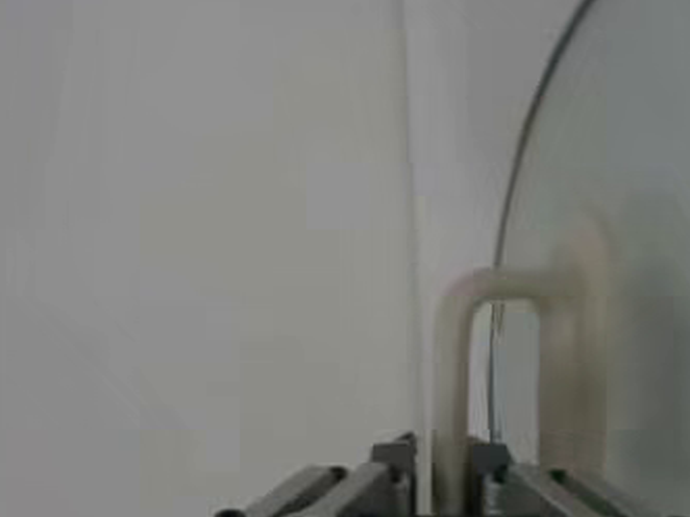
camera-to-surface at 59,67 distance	51.5 cm
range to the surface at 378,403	51.4 cm
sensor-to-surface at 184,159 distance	51.7 cm
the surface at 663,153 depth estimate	20.9 cm
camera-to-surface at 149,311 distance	50.7 cm
